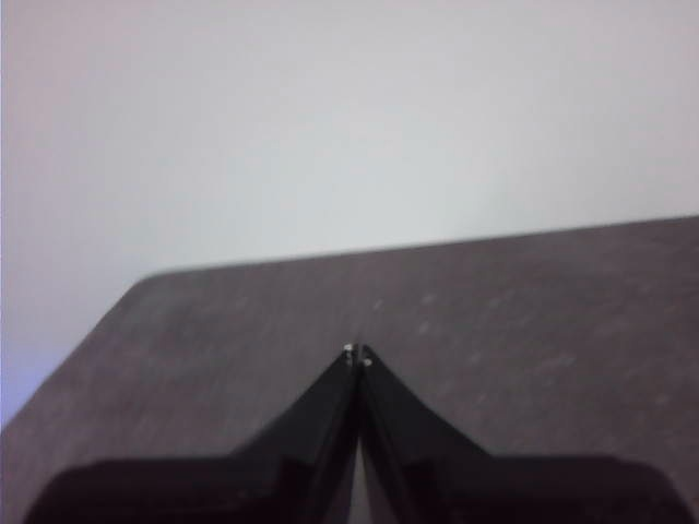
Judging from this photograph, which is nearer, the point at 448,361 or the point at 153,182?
the point at 448,361

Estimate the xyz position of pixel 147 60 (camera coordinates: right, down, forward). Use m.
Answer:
(-0.288, -0.279, 0.687)

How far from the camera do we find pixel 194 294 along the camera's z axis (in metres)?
0.719

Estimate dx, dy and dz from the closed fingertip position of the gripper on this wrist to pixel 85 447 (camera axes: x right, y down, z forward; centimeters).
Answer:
(-24.0, 13.6, 30.7)

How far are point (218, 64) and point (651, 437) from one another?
2.178ft

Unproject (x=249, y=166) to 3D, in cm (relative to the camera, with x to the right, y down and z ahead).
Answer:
(-16.2, -14.5, 74.7)

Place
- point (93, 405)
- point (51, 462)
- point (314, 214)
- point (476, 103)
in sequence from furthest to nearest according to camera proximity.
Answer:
point (314, 214), point (476, 103), point (93, 405), point (51, 462)

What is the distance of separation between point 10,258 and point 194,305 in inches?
13.29

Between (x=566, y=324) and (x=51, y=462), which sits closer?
(x=51, y=462)

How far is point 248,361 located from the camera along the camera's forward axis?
0.539 meters

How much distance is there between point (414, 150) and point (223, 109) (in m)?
0.285

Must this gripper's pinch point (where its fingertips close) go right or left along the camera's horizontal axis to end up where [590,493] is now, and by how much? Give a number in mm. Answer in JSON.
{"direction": "right", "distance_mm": 25}

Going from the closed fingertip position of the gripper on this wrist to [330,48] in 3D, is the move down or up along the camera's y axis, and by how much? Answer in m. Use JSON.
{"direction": "up", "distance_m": 0.325}

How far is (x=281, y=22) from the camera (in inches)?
26.65

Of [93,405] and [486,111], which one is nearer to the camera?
[93,405]

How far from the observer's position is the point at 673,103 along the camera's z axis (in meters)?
0.736

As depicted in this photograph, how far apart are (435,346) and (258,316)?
235 mm

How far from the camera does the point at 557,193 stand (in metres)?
0.783

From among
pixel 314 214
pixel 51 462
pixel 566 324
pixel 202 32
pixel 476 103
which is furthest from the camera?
pixel 314 214

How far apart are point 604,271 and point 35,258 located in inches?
33.05

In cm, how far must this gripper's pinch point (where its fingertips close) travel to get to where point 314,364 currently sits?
40.4

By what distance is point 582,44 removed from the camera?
0.701 m

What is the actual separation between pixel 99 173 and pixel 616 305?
72.4cm

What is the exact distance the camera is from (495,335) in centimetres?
54.3

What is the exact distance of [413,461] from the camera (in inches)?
2.90

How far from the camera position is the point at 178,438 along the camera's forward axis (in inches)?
17.28

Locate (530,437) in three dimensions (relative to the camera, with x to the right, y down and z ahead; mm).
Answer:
(139, 141, 401)
